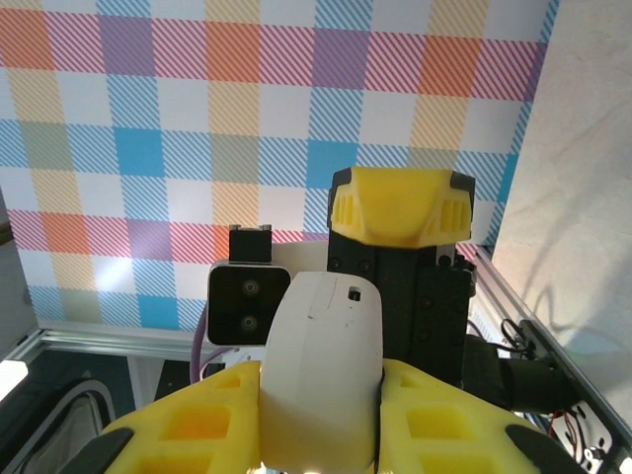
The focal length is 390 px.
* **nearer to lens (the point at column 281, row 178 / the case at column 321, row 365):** the case at column 321, row 365
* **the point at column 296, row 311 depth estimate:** 8.7 cm
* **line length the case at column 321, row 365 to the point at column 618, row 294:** 43.7 cm
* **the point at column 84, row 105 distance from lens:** 67.7 cm
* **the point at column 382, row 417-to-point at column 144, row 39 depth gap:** 56.0 cm
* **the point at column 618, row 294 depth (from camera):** 38.6 cm
